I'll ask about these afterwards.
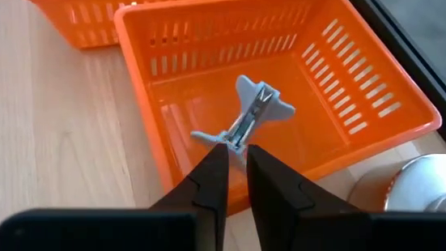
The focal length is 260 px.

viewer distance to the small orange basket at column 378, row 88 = 6.6 inches
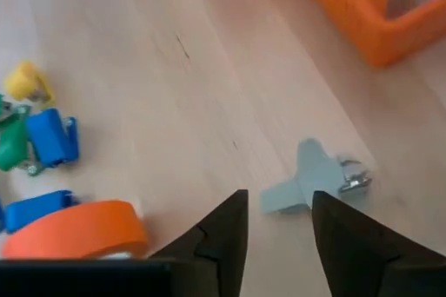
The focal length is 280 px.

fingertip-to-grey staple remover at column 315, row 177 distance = 1.8 inches
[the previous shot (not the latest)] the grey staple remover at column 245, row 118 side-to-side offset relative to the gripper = 0.2 inches right
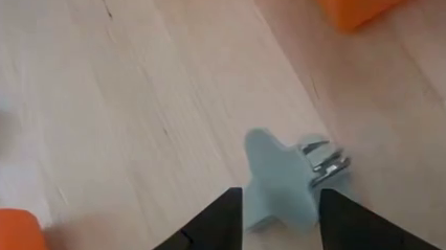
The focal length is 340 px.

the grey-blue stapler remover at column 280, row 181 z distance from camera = 5.7 inches
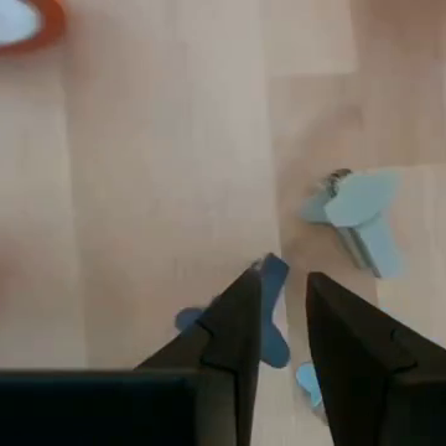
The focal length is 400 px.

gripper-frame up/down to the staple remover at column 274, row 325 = 2.3 inches down
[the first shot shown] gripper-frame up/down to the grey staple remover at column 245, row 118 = 0.2 inches up
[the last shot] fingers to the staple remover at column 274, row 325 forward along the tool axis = 2.7 inches
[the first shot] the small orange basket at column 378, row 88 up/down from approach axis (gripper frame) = 0.4 inches up
